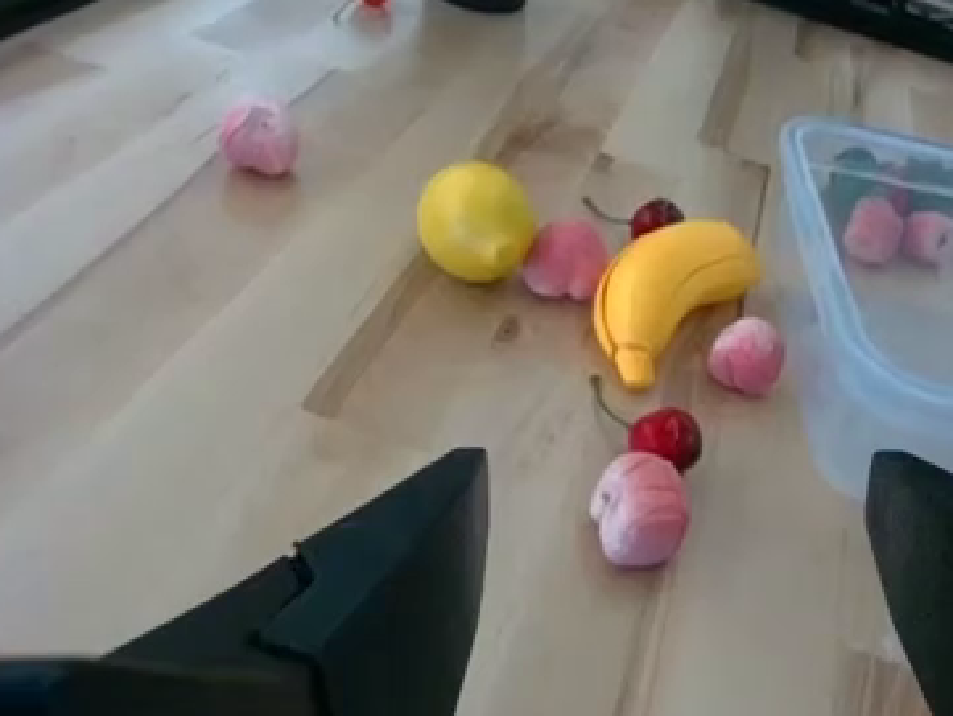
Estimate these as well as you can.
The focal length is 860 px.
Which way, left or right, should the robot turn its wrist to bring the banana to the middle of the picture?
Right
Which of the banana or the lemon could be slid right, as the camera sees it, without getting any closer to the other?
The banana
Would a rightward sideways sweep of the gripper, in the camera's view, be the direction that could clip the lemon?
No
